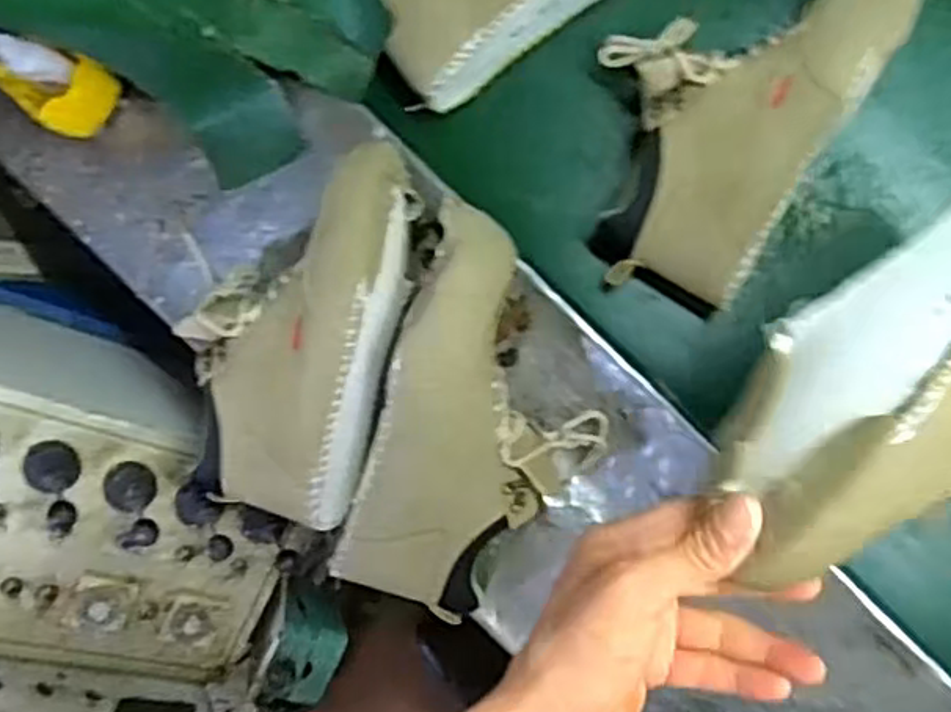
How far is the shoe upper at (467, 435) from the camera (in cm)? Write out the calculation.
Edges: (481, 211), (354, 587)
Actual size ≈ 28.1 cm
Size in pixels = √((481 - 354)² + (587 - 211)²) = 397 px
Focal length ≈ 960 px
Depth = focal length · actual size / size in pixels = 960 · 28.1 / 397 = 67.9 cm
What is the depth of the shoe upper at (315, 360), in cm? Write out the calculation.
Edges: (374, 139), (276, 518)
Actual size ≈ 28.0 cm
Size in pixels = √((374 - 276)² + (518 - 139)²) = 391 px
Depth = focal length · actual size / size in pixels = 960 · 28.0 / 391 = 68.7 cm
